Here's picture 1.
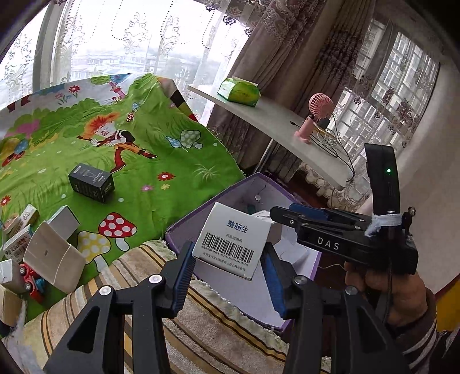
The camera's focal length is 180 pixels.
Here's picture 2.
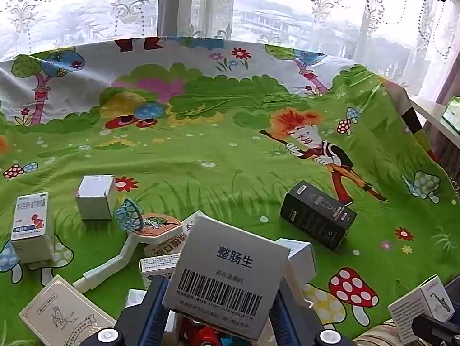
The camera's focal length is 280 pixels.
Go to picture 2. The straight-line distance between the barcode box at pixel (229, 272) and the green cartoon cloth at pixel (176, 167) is 12in.
